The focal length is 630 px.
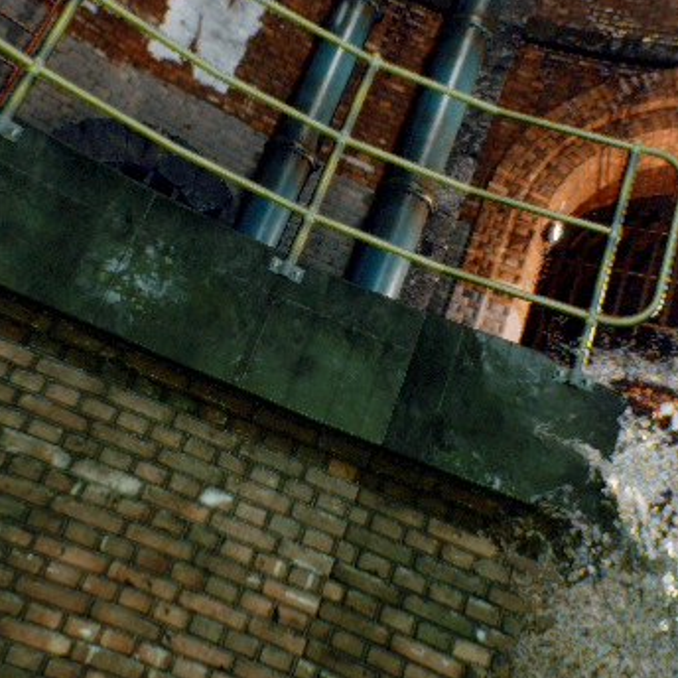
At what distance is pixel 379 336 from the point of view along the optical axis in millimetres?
3111

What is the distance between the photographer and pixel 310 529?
3242mm

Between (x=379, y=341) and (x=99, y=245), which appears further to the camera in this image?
(x=379, y=341)

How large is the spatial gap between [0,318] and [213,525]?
1425 mm

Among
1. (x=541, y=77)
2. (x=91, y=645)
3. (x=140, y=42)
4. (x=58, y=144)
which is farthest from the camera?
(x=541, y=77)

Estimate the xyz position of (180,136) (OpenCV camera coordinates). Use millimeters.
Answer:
(-1690, -2156, 6384)

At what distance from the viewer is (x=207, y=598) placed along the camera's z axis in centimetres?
312

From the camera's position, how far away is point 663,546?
2998 millimetres

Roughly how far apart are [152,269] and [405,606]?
200 centimetres

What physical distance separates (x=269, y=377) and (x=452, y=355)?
89cm

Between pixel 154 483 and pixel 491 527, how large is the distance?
166 centimetres

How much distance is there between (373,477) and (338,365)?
653 millimetres

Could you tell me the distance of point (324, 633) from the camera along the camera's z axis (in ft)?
10.4

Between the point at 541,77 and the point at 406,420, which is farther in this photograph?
the point at 541,77

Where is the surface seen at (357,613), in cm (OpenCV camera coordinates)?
(7, 129, 318)

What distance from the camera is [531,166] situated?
6.94m

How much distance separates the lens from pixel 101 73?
5996mm

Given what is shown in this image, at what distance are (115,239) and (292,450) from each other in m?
1.37

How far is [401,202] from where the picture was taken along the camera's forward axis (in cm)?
630

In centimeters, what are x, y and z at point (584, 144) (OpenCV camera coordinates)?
(274, -222, 710)

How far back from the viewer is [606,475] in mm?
2933

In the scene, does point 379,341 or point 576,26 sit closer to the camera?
point 379,341

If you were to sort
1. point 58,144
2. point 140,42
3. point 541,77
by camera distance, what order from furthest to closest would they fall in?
point 541,77, point 140,42, point 58,144
